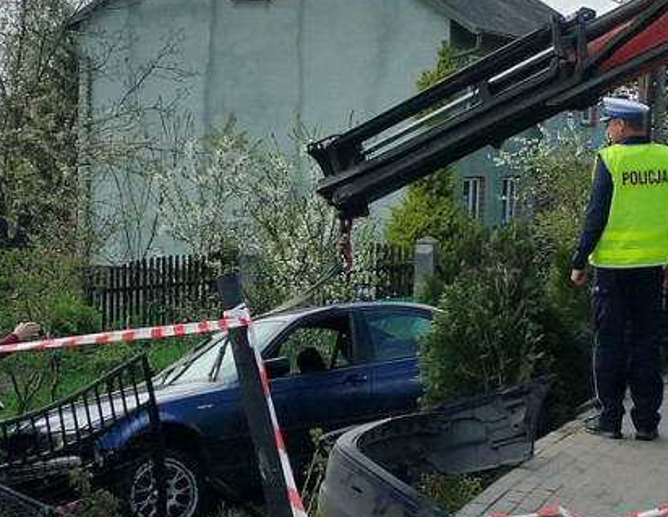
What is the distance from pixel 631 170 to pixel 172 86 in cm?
2530

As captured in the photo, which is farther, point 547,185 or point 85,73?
point 85,73

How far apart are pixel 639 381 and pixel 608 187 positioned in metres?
1.31

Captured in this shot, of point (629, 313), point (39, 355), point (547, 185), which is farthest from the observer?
point (547, 185)

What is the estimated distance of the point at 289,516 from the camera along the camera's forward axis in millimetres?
6134

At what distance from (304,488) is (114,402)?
1.42 meters

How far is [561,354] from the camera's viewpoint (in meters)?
10.6

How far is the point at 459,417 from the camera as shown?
8645 mm

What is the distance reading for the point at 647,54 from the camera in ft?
31.7

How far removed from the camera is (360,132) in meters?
10.7

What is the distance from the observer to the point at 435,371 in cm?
1012

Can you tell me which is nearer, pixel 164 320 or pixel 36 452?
pixel 36 452

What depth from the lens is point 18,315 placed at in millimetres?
14670

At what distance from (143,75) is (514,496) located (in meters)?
25.7

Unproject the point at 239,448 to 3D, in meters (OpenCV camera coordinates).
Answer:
(-0.67, 1.35, 10.59)

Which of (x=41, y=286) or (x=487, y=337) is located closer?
(x=487, y=337)

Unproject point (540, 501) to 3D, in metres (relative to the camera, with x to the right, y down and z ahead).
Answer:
(1.10, 1.29, 7.79)

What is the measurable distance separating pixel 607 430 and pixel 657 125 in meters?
5.45

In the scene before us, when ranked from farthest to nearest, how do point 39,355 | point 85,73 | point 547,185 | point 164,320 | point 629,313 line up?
point 85,73
point 547,185
point 164,320
point 39,355
point 629,313

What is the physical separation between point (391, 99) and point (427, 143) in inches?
849

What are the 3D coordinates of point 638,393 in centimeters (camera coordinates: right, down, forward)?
(194, 85, 932)

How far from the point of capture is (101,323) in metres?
19.1

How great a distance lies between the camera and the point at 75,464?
977 cm
